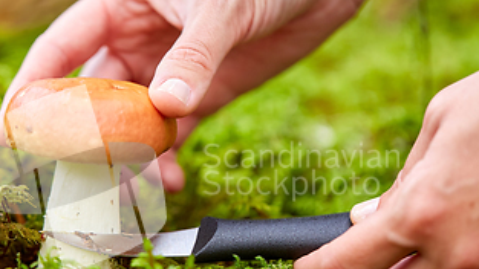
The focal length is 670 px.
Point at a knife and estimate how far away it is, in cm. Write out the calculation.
Location: (221, 240)
Edges: (46, 234), (349, 225)
Apparent size = sqrt((349 - 46)^2 + (234 - 225)^2) = 303 px
Real size: about 13.3 cm
Depth = focal length * real size / apparent size = 670 * 13.3 / 303 = 29.4 cm
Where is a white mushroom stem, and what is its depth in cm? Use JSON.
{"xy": [83, 213], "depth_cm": 30.2}
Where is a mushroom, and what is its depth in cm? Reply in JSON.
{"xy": [86, 152], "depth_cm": 27.3}
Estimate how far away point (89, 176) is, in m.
0.30
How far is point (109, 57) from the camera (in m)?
0.45
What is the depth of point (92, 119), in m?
0.27
